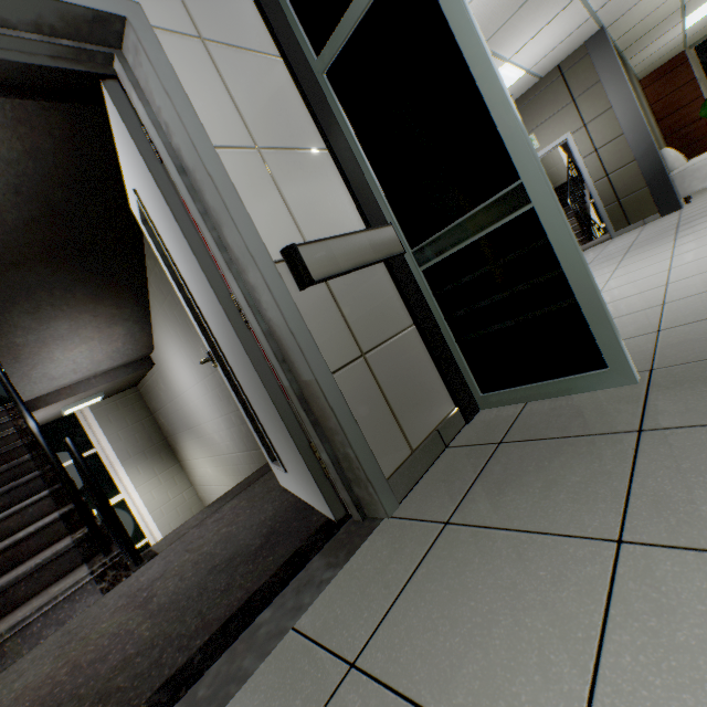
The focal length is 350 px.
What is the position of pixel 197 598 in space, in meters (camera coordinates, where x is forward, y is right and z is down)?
(1.54, -0.68, 1.06)

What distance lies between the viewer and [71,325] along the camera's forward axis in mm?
3889

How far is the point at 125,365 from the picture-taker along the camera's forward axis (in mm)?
5008

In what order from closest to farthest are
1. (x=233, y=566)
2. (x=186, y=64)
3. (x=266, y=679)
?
1. (x=266, y=679)
2. (x=186, y=64)
3. (x=233, y=566)

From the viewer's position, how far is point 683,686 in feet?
1.81

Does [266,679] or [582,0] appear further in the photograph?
[582,0]

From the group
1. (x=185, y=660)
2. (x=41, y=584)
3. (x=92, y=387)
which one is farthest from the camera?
(x=92, y=387)

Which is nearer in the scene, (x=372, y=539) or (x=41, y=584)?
(x=372, y=539)

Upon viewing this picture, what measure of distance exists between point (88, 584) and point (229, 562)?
42.1 inches

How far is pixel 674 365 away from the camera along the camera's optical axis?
1451 millimetres

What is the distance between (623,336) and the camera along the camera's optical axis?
1995 mm

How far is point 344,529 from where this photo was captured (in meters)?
1.49

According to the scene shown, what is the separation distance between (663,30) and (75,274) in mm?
11529

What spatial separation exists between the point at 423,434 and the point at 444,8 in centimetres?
178

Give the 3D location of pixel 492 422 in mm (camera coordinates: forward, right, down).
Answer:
(1768, 693, 345)

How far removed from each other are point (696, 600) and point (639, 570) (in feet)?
0.34

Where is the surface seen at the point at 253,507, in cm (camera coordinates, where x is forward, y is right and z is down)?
(228, -64, 99)

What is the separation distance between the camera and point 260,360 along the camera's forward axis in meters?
1.52

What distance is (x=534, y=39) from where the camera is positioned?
5168 mm

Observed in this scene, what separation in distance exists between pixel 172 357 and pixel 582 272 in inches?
182

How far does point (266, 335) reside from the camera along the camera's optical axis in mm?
1429

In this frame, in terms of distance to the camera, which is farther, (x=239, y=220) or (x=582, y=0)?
(x=582, y=0)

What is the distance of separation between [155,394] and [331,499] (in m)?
5.39
